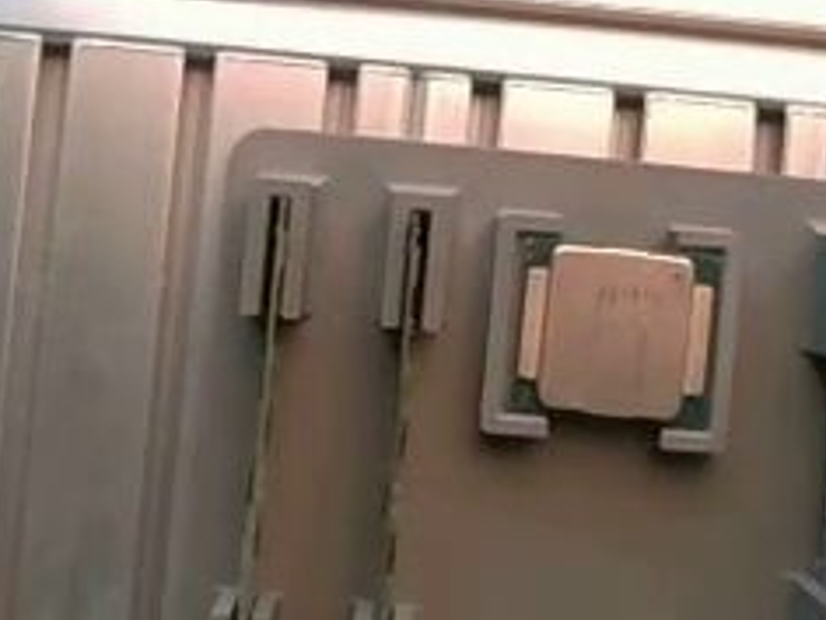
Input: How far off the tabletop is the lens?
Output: Approx. 383 mm.
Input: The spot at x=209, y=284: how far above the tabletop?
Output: Approx. 0 mm.
